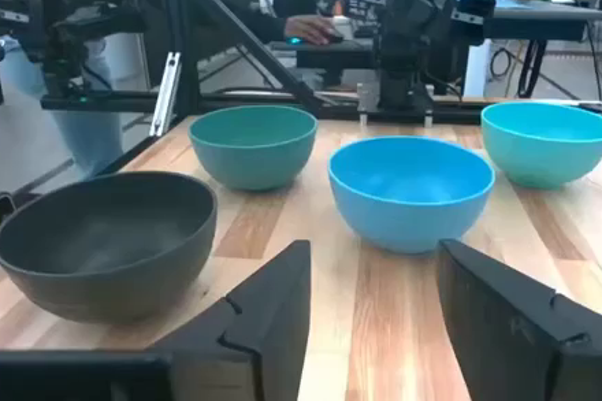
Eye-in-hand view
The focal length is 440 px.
does the black bowl at [103, 249] fall within 0.2m of gripper tips
Format: JSON Answer: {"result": false}
Report the distance the blue bowl at [409, 182] lies ahead of the fingertips along the gripper's heading. Give it in m. A rough figure will do. Format: JSON Answer: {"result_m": 0.35}
How much left-right adjustment before the fingers are lined up with the blue bowl at [409, 182] (m)? A rough figure will do. Format: JSON Positive means right. Answer: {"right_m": 0.07}
